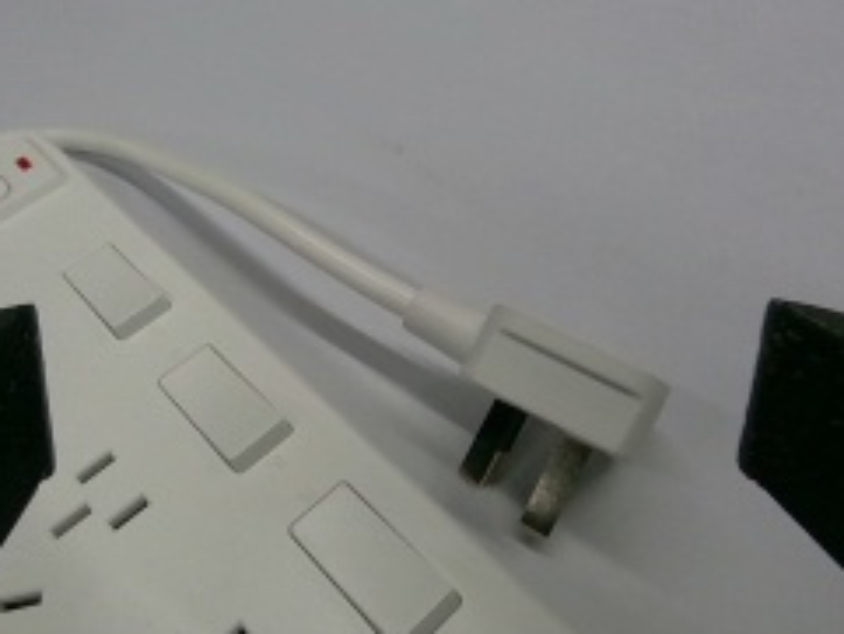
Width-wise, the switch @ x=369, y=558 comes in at 1.3 centimeters.
